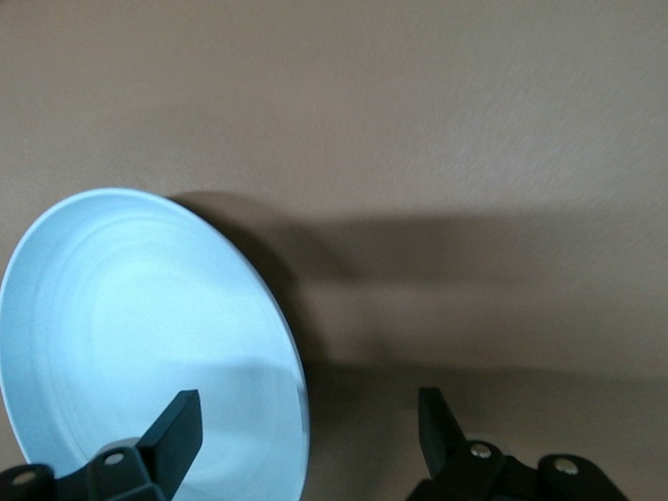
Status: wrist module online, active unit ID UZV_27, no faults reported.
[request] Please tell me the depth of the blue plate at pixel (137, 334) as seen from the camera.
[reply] 22.6 cm
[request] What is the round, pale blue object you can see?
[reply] A plate.
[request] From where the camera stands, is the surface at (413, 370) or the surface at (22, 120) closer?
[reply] the surface at (413, 370)
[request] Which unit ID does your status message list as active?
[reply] The active unit ID is UZV_27.
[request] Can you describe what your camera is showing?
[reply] A light blue plate is on the left in front of a plain brownish-beige surface with soft shadows, and two black gripper fingers show at the bottom edge.
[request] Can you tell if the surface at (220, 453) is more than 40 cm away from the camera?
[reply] nope
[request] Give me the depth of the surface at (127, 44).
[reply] 20.9 cm
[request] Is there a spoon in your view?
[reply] No, there isn't.
